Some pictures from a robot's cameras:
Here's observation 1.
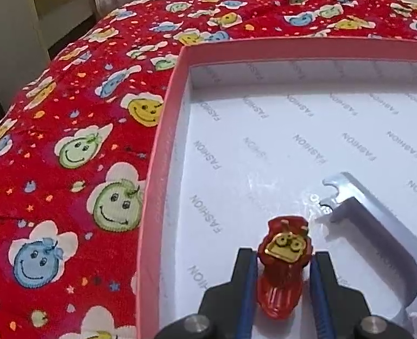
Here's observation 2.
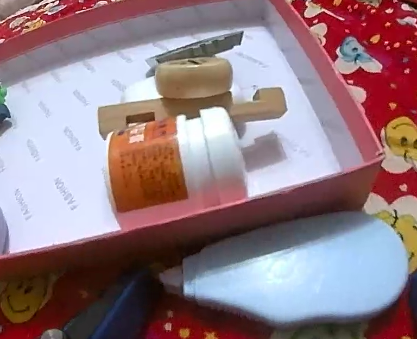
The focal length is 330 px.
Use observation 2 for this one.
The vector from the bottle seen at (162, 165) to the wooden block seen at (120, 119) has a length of 36 mm.
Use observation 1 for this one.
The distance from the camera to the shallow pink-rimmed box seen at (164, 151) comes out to 142 mm.
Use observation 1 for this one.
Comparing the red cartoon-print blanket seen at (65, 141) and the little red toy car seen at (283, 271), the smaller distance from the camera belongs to the little red toy car.
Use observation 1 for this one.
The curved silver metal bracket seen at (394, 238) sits 109 mm from the camera.
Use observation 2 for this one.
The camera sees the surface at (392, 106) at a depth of 150 mm.
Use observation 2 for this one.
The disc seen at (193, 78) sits 123 mm from the camera.
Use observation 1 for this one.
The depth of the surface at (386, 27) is 305 mm.
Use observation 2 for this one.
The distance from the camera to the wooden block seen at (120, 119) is 122 mm.
